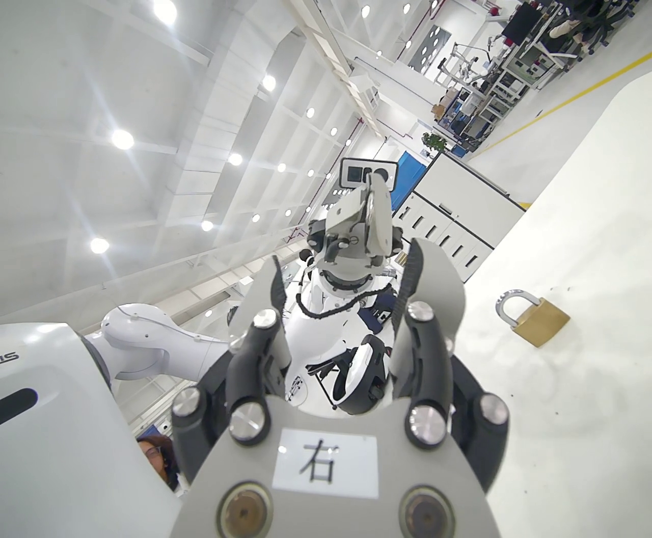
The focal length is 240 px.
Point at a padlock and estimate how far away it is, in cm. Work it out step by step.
Position in the image: (542, 320)
Edge pixels: (501, 295), (555, 334)
Size in the image = √((555 − 501)² + (334 − 295)²) = 67 px
Physical size ≈ 6.4 cm
Depth = focal length × physical size ÷ size in the image = 240 × 6.4 ÷ 67 = 22.9 cm
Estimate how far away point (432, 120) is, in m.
4.90
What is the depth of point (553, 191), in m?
0.39
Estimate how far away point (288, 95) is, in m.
4.18
